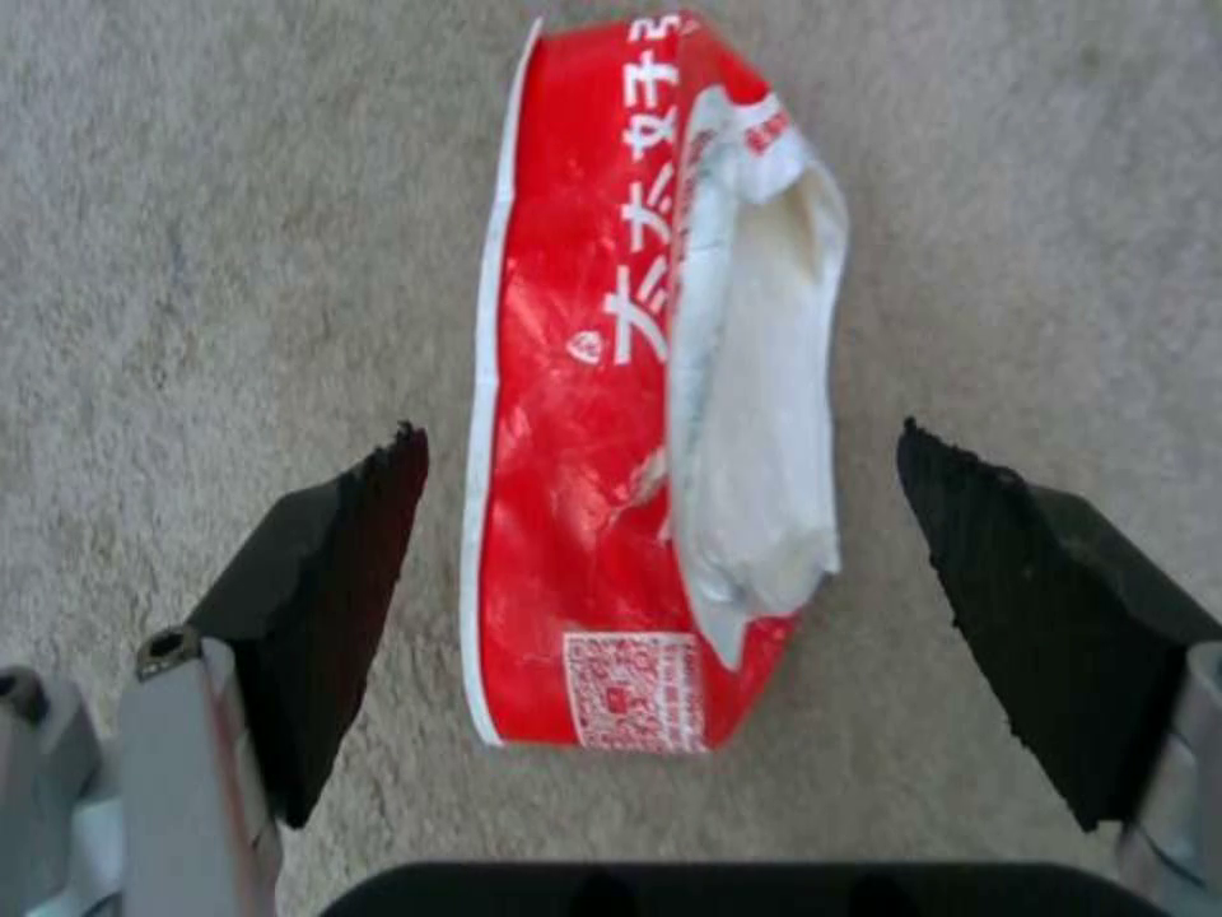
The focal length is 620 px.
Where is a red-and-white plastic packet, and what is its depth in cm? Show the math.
Location: (651, 507)
Edges: (476, 372), (825, 389)
Size in the image = √((825 - 476)² + (389 - 372)²) = 349 px
Actual size ≈ 9.5 cm
Distance = focal length · actual size / size in the image = 620 · 9.5 / 349 = 16.9 cm
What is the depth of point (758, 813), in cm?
16.9
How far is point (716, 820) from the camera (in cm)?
17.1
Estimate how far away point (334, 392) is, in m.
0.20
